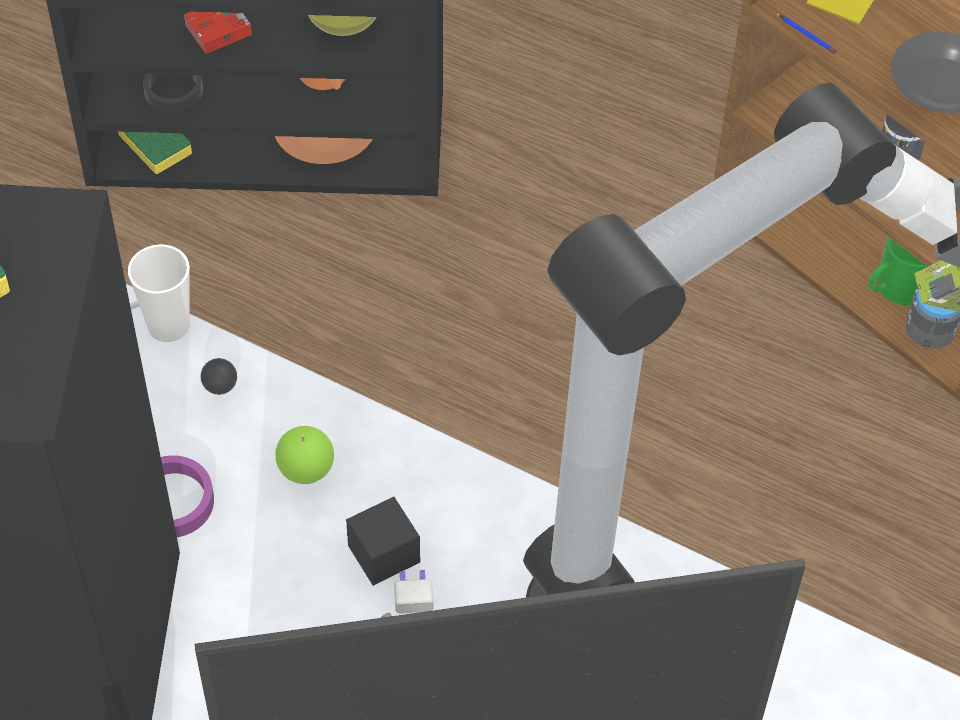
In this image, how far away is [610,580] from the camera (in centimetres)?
225.6

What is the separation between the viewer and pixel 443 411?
132.32 inches

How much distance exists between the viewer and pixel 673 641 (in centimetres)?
201.7

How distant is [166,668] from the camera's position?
7.678 ft

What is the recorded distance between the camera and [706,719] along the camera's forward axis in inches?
85.60

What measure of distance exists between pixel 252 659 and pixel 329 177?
1786 mm

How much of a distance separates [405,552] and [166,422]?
345 millimetres

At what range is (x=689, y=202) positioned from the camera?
6.468ft

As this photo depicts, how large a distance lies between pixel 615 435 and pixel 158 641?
0.595m

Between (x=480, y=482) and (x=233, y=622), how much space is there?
0.326m

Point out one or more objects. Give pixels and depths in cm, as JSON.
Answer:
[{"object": "ball", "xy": [218, 376], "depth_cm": 251.1}, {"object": "plug", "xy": [413, 594], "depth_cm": 236.7}]

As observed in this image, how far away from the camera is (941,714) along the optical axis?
2.322m

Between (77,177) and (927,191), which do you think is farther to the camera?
(77,177)

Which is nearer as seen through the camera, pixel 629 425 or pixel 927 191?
pixel 629 425

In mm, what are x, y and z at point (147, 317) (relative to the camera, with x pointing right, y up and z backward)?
(-391, 50, -2547)

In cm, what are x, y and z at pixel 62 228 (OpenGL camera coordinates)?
(-36.1, 11.4, -187.2)

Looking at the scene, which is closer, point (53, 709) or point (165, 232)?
point (53, 709)

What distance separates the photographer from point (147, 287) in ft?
8.414
